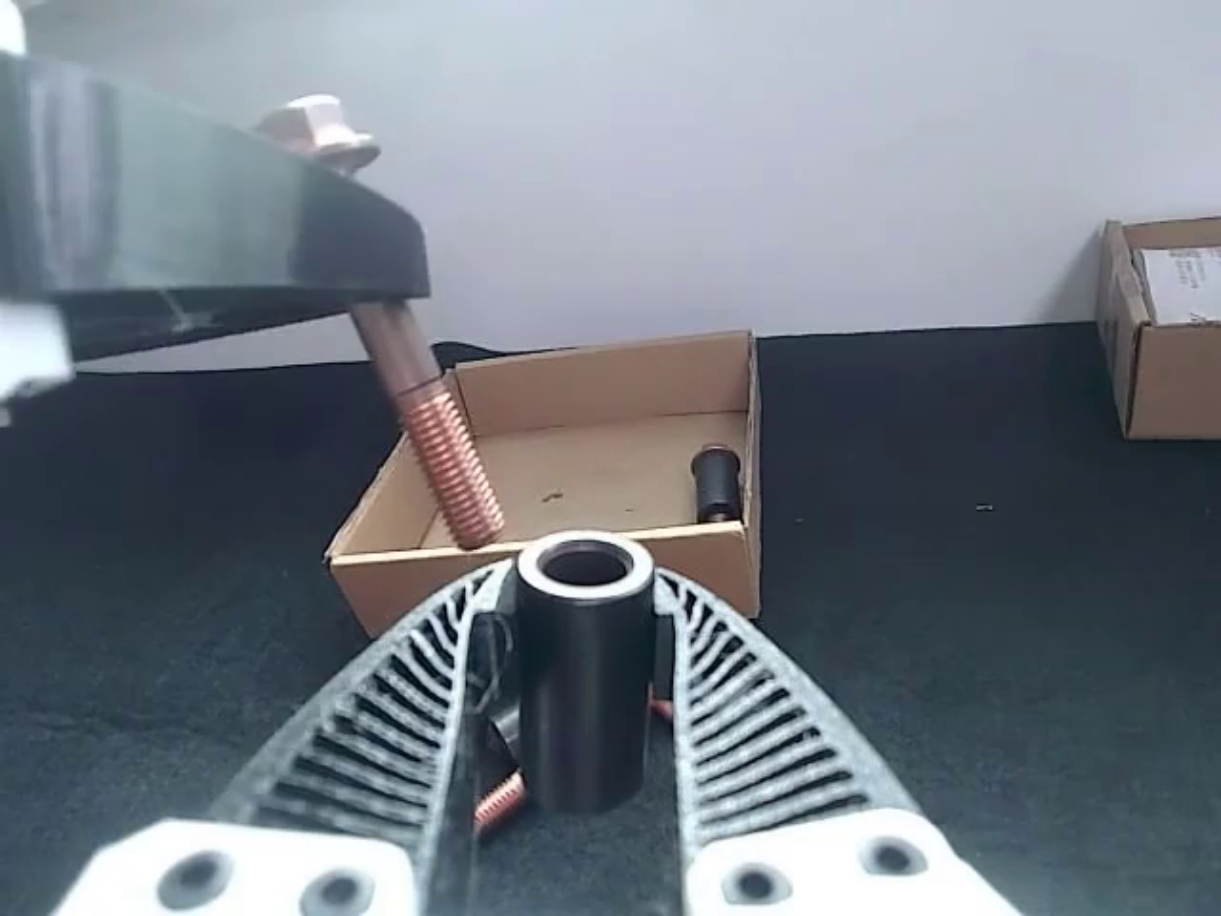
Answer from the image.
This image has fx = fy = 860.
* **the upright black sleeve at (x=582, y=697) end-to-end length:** 4.1 cm
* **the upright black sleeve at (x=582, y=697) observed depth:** 12.1 cm
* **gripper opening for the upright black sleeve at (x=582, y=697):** 1.9 cm
